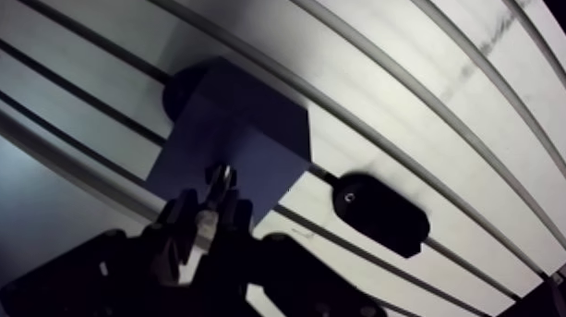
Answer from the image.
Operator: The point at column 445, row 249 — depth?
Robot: 33.3 centimetres, roughly.
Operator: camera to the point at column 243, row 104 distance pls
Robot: Approximately 19.7 centimetres.
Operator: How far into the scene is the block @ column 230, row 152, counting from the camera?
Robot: It's roughly 19.2 centimetres from the lens.
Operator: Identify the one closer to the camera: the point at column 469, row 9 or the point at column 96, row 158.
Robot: Should be the point at column 469, row 9.
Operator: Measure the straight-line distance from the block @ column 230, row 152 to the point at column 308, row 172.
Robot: About 10.3 centimetres apart.
